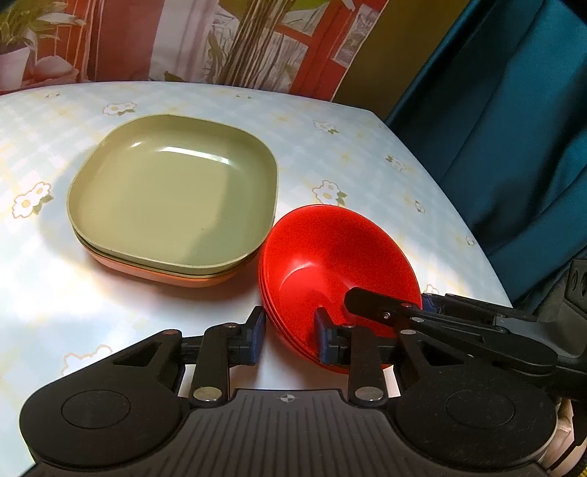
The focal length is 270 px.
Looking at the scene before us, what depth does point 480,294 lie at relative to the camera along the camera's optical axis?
0.320 meters

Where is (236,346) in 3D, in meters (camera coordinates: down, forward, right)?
(0.037, 0.098, -0.020)

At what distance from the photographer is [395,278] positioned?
19.6 cm

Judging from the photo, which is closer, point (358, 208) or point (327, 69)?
point (358, 208)

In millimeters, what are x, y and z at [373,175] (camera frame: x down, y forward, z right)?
(-104, 375, 122)

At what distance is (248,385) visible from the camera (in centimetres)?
15.8

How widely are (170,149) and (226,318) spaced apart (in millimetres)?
155

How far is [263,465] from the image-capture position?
39mm

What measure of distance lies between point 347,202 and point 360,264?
12.0 cm

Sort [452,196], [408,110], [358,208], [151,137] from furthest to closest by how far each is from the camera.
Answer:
[408,110] > [452,196] > [358,208] > [151,137]

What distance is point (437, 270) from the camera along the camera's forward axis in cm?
30.6

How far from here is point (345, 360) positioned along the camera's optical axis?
10.0cm

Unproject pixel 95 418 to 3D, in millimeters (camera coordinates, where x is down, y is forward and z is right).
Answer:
(39, 42, -44)

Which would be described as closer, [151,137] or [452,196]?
[151,137]

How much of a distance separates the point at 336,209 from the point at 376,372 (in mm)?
142

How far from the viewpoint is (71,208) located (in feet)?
0.442

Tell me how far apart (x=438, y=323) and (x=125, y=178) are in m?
0.245

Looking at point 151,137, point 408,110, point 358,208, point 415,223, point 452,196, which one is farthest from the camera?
point 408,110

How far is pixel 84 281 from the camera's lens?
0.493 feet

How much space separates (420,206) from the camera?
0.380 m

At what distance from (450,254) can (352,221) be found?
0.229 m

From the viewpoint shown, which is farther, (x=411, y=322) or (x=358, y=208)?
(x=358, y=208)

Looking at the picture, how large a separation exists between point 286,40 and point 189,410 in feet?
1.807
